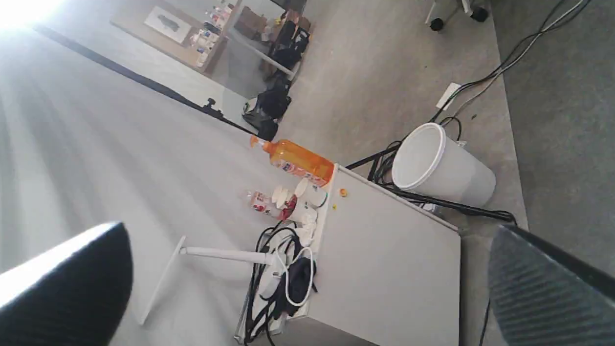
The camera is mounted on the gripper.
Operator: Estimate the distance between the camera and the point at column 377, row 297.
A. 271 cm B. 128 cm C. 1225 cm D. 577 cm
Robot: B.
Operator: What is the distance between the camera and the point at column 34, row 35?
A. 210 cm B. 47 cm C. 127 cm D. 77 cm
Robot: C.
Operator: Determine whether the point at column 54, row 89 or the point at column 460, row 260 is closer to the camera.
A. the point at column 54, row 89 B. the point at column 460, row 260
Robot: A.
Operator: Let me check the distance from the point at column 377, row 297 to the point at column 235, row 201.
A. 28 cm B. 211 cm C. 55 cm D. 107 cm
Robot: C.
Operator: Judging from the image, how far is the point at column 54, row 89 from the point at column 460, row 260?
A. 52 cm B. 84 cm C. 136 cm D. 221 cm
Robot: C.
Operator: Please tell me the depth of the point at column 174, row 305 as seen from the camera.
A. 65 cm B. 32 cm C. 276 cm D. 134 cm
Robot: D.
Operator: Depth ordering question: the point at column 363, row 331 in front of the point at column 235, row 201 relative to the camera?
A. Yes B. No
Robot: A.
